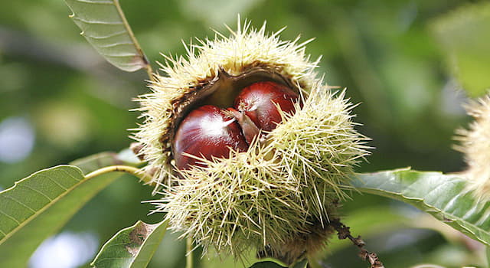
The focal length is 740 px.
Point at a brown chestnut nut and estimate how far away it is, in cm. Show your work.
Pixel: (207, 136)
Opposite edges: (173, 150), (239, 125)
Apparent span = sqrt((239 - 173)^2 + (150 - 125)^2) = 71 px
True span ≈ 2.2 cm
Distance = focal length * true span / apparent span = 740 * 2.2 / 71 = 22.9 cm
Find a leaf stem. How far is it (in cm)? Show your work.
Pixel: (122, 169)
Opposite edges: (87, 174), (151, 178)
Apparent span = sqrt((151 - 87)^2 + (178 - 174)^2) = 64 px
True span ≈ 2.2 cm
Distance = focal length * true span / apparent span = 740 * 2.2 / 64 = 25.4 cm
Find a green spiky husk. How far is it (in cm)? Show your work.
Pixel: (266, 168)
Opposite edges: (202, 42), (301, 251)
Apparent span = sqrt((301 - 202)^2 + (251 - 42)^2) = 231 px
True span ≈ 7.0 cm
Distance = focal length * true span / apparent span = 740 * 7.0 / 231 = 22.4 cm
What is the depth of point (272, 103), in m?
0.233
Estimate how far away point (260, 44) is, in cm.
24.5
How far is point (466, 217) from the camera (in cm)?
24.0
